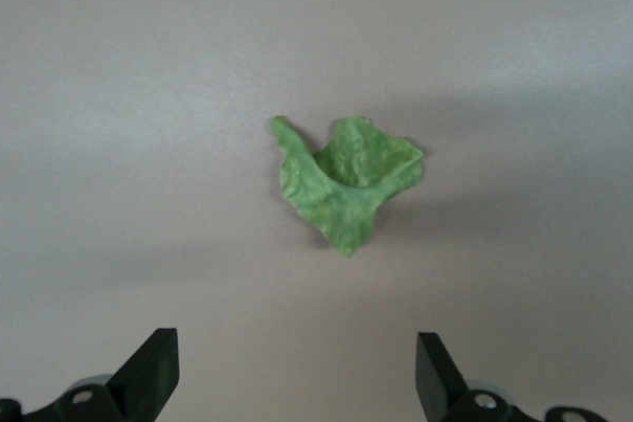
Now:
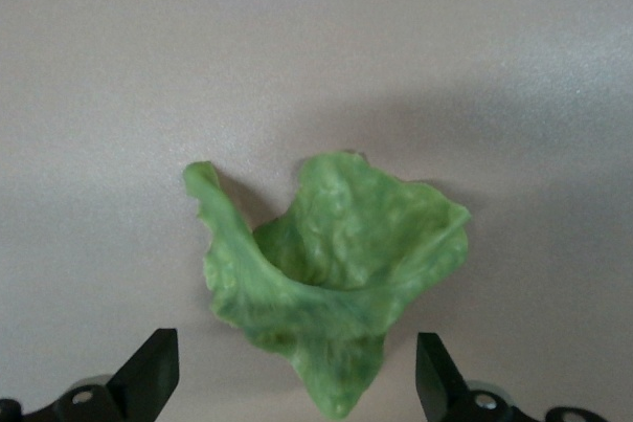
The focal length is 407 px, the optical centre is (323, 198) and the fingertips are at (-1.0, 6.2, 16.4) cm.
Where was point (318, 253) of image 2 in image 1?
[343, 170]
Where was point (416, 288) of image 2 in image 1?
[393, 189]
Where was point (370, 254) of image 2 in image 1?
[371, 172]
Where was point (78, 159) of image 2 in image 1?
[205, 108]
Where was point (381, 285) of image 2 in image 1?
[375, 186]
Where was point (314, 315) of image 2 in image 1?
[340, 199]
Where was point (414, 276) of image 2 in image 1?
[392, 183]
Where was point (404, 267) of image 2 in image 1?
[387, 178]
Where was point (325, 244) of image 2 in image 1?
[347, 165]
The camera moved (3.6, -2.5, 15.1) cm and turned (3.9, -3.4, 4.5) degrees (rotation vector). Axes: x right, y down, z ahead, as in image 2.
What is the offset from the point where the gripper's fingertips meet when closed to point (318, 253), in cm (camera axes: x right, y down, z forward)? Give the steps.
Same point in image 1: (343, 170)
Lens distortion: small
Without the rotation = (343, 170) rotated by (-3.9, 3.4, -4.5) degrees = (366, 195)
Disparity in y = 195 - 253 = -58 px
Pixels from centre = 195 - 198 = -3 px
Depth = (focal length * move down - pixels from centre * move ahead) / disparity = (407 * (-2.5) - (-3) * 15.1) / (-58) = (-1017.5 - (-45.3)) / (-58) = -972.2 / (-58) = 16.8 cm
Right of the camera = (x - centre x) * depth / focal length = (318 - 323) * 16.8 / 407 = -0.2 cm
Down from the camera = (y - centre y) * depth / focal length = (253 - 198) * 16.8 / 407 = 2.3 cm
From the fingertips = (right, down, depth) - fingertips = (-0.2, 2.3, 16.8) - (-1.0, 6.2, 16.4) = (0.8, -3.9, 0.4) cm
Between the fingers? no
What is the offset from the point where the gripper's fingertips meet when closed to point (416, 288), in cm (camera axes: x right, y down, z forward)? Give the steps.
Same point in image 1: (393, 189)
Lens distortion: small
Without the rotation = (393, 189) rotated by (-3.9, 3.4, -4.5) degrees = (418, 210)
Disparity in y = 210 - 288 = -78 px
Pixels from centre = 210 - 198 = 12 px
Depth = (focal length * move down - pixels from centre * move ahead) / disparity = (407 * (-2.5) - 12 * 15.1) / (-78) = (-1017.5 - 181.2) / (-78) = -1198.7 / (-78) = 15.4 cm
Right of the camera = (x - centre x) * depth / focal length = (416 - 323) * 15.4 / 407 = 3.5 cm
Down from the camera = (y - centre y) * depth / focal length = (288 - 198) * 15.4 / 407 = 3.4 cm
From the fingertips = (right, down, depth) - fingertips = (3.5, 3.4, 15.4) - (-1.0, 6.2, 16.4) = (4.5, -2.8, -1.0) cm
Between the fingers? no
